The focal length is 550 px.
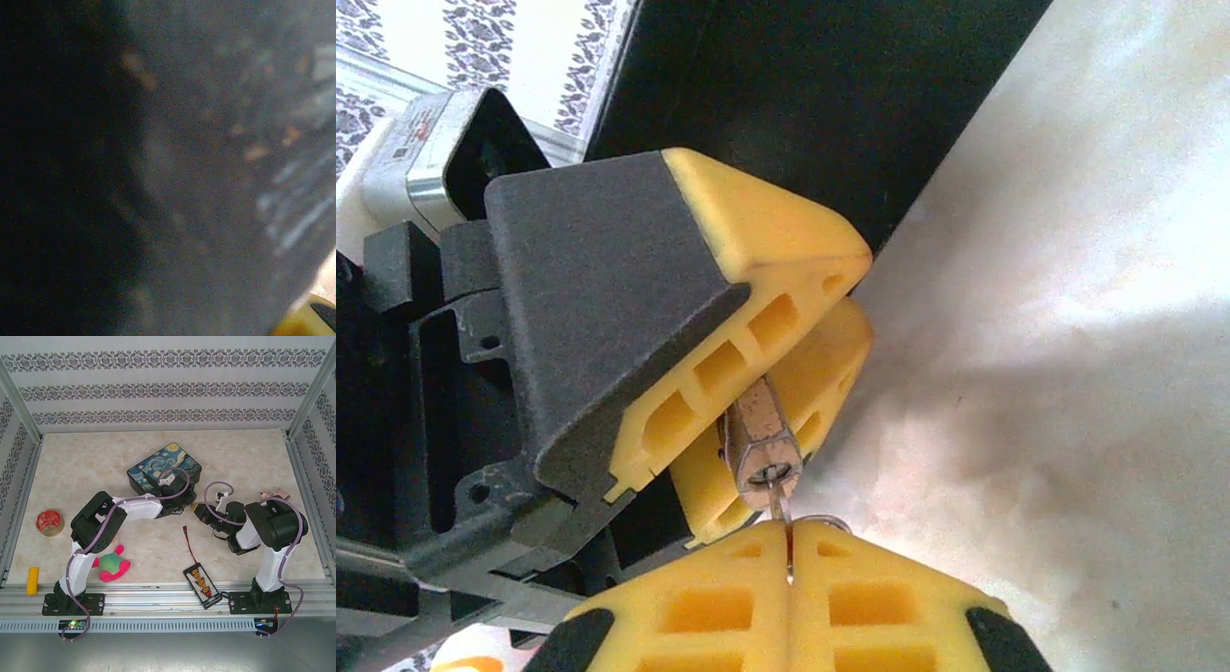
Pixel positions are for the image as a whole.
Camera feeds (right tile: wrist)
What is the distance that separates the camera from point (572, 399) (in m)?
0.072

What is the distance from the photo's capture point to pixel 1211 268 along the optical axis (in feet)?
0.275

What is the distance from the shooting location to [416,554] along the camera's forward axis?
0.236 feet

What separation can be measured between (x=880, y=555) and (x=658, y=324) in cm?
4.5

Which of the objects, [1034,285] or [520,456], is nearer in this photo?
[520,456]

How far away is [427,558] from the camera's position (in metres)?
0.072

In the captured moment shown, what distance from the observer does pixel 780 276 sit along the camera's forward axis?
0.086 metres

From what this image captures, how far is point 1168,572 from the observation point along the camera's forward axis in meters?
0.079

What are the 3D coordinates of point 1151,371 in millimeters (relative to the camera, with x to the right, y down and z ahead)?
(59, 5, 88)

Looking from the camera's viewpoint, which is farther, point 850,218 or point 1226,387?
point 850,218

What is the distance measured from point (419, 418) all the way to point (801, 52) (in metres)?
0.105

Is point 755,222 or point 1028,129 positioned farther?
point 1028,129

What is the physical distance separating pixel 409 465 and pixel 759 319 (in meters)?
0.056

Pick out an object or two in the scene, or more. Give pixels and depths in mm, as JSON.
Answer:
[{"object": "padlock", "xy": [758, 442], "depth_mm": 94}, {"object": "key", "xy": [786, 507], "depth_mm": 103}]

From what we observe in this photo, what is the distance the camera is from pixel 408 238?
0.313 ft

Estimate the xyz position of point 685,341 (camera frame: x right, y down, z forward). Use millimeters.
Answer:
(-14, 0, 78)

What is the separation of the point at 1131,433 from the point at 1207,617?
27 mm

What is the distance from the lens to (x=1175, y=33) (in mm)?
99
